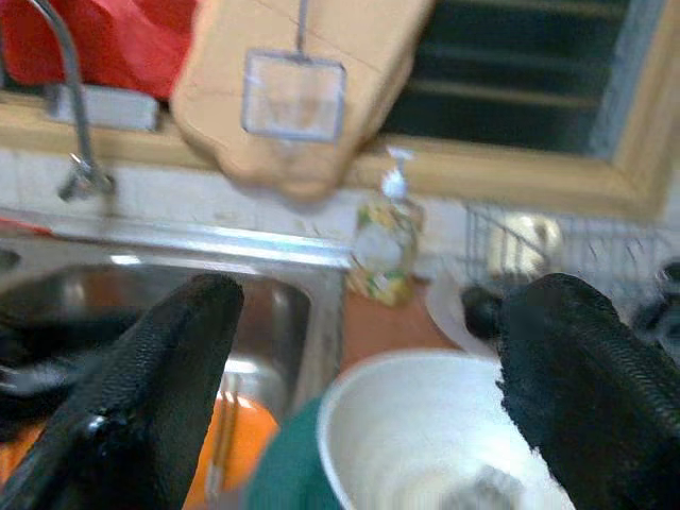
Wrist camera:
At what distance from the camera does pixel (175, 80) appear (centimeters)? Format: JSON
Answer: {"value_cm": 62.9}
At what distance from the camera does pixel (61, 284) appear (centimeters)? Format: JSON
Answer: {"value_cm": 54.7}
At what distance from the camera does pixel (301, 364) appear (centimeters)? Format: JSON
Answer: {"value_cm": 39.1}
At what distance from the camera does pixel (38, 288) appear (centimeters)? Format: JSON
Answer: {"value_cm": 52.8}
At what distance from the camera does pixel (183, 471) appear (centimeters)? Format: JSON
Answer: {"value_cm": 7.1}
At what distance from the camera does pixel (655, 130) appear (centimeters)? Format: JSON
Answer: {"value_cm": 61.0}
